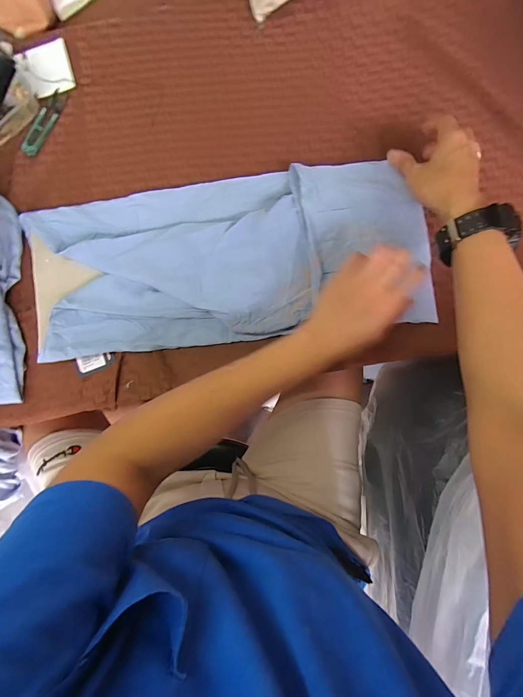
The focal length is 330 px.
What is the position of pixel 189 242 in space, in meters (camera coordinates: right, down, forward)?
(-0.091, -0.135, 0.415)

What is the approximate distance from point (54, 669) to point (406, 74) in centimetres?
68.7

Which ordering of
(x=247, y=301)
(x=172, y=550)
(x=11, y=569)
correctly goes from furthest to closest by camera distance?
1. (x=247, y=301)
2. (x=172, y=550)
3. (x=11, y=569)

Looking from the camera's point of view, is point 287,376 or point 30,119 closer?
point 287,376

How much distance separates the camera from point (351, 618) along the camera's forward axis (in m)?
0.224

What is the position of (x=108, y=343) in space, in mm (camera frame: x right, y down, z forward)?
(-204, -7, 432)

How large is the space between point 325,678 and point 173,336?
1.159 ft

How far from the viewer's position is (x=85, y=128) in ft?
1.522

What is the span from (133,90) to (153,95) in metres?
0.029

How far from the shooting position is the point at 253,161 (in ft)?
1.497

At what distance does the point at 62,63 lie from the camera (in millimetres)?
464

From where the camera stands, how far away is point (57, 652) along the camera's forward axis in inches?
6.92

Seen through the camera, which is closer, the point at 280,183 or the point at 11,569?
the point at 11,569

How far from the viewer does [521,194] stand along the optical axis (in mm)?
435

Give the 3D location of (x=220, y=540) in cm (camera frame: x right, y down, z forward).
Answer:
(-4.0, 18.3, 31.0)

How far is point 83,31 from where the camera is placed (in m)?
0.463

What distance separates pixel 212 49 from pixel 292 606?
2.172 feet

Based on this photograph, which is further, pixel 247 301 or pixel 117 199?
pixel 117 199

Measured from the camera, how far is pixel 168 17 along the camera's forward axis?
0.467 meters

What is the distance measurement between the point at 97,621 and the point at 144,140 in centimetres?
53.2

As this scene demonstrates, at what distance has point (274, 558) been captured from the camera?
0.280 m

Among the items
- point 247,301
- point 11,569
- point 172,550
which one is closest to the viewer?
point 11,569

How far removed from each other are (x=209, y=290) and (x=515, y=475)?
1.125ft
